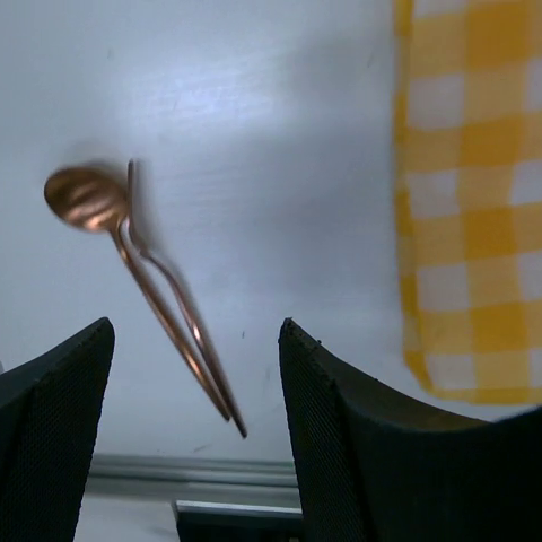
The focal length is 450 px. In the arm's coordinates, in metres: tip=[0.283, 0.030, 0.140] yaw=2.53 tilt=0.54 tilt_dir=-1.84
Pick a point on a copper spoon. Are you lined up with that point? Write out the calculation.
Copper spoon: at (84, 197)
Where the gripper would land: (246, 223)
Error right in the picture ≈ -0.096 m
Error up in the picture ≈ 0.016 m
Picture right, in the arm's axes = (cos(yaw), sin(yaw)) = (cos(2.53), sin(2.53)) = (-0.819, 0.574)
Picture up, in the arm's axes = (-sin(yaw), cos(yaw)) = (-0.574, -0.819)
Move = error right · picture right + error up · picture up = -0.096 · (-0.819, 0.574) + 0.016 · (-0.574, -0.819) = (0.069, -0.068) m
New position = tip + move = (0.283, 0.030) + (0.069, -0.068) = (0.352, -0.038) m
Length of the move = √(0.069² + (-0.068)²) = 0.097 m
Lined up (within 0.02 m)? 0.097 ≥ 0.02, so no
